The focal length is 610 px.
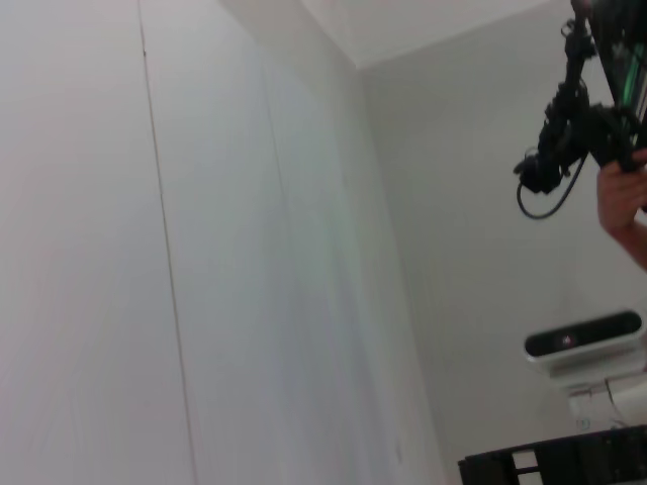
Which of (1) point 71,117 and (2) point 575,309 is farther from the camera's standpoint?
(2) point 575,309

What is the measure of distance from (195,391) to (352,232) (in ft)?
2.58

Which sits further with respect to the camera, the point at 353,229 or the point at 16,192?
the point at 353,229

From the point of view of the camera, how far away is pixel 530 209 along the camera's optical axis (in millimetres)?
1711

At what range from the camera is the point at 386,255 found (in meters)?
1.70

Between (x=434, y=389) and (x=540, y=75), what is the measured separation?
3.095 ft

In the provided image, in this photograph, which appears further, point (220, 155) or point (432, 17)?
point (432, 17)

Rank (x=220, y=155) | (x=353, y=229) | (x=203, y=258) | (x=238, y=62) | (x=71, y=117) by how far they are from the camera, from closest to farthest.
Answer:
(x=71, y=117)
(x=203, y=258)
(x=220, y=155)
(x=238, y=62)
(x=353, y=229)

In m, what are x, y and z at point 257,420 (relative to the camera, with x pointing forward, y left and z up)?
(0.850, 0.082, -0.242)

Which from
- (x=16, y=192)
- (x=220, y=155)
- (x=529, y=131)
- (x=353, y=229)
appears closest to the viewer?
(x=16, y=192)

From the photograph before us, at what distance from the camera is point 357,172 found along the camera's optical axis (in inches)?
64.06

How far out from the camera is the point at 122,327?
2.127 feet

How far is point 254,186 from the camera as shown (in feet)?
3.35

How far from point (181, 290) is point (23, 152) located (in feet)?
0.82

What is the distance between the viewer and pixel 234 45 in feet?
3.57

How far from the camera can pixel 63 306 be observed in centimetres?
58.2

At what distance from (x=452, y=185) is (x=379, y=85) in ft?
1.37

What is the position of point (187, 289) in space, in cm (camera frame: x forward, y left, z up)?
(77.3, 16.2, -5.6)

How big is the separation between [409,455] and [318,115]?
82.1cm

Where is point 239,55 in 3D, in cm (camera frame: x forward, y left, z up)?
(109.6, 13.8, 33.7)

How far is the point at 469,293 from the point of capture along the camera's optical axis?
1734 mm

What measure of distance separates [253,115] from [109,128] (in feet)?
1.35

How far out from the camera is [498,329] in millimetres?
1683
